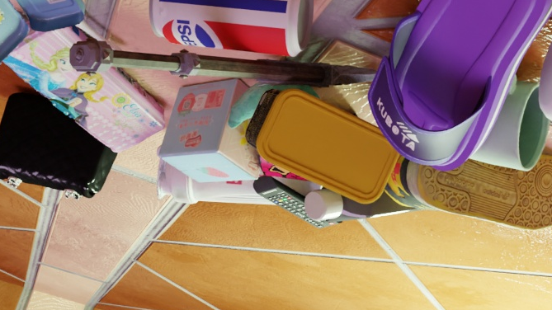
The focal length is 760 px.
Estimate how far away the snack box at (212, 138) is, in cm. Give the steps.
Edge pixels: (210, 81), (210, 182)
Real size parallel to the image plane ≈ 11.7 cm
Size in the image = 182 − 81 = 101 px
Depth = focal length × real size ÷ size in the image = 760 × 11.7 ÷ 101 = 88.0 cm
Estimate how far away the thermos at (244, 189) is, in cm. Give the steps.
Edge pixels: (158, 164), (320, 188)
Real size parallel to the image plane ≈ 21.5 cm
Size in the image = √((320 − 158)² + (188 − 164)²) = 164 px
Depth = focal length × real size ÷ size in the image = 760 × 21.5 ÷ 164 = 99.6 cm
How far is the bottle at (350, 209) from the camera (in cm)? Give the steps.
Edge pixels: (304, 207), (415, 208)
Real size parallel to the image plane ≈ 13.7 cm
Size in the image = √((415 − 304)² + (208 − 207)²) = 111 px
Depth = focal length × real size ÷ size in the image = 760 × 13.7 ÷ 111 = 93.8 cm
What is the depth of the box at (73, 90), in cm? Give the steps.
Edge pixels: (28, 36), (143, 140)
Real size parallel to the image plane ≈ 18.4 cm
Size in the image = √((143 − 28)² + (140 − 36)²) = 155 px
Depth = focal length × real size ÷ size in the image = 760 × 18.4 ÷ 155 = 90.2 cm
